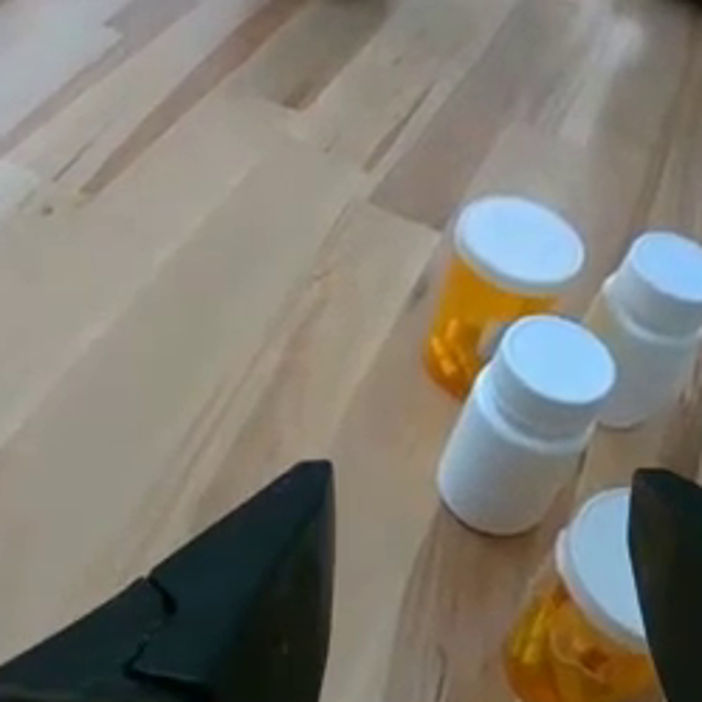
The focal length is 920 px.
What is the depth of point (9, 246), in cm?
34.6
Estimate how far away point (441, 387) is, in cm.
34.9
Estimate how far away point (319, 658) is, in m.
0.096
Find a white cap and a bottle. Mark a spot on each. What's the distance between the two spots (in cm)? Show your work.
White cap: pixel (522, 249), depth ~ 31.5 cm
Bottle: pixel (522, 432), depth ~ 27.5 cm
Gap in the image plane ~ 6.0 cm
Depth gap = 31.5 - 27.5 = 4.0 cm
Total distance = sqrt(gap in the image plane**2 + depth gap**2) = sqrt(6.0**2 + 4.0**2) = 7.2 cm
